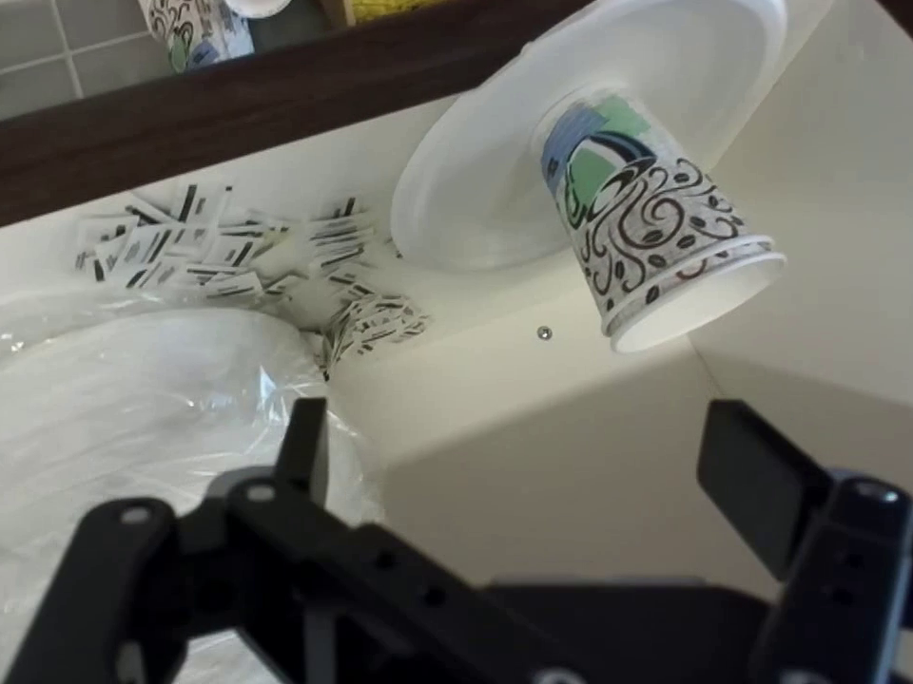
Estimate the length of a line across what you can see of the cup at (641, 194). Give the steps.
Real size ≈ 12.8 cm
Endpoints: (588, 93), (708, 321)
Size in pixels = sqrt((708 - 588)^2 + (321 - 93)^2) = 258 px
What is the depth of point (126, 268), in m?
0.343
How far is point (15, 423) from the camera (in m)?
0.366
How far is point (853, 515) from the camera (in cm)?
10.5
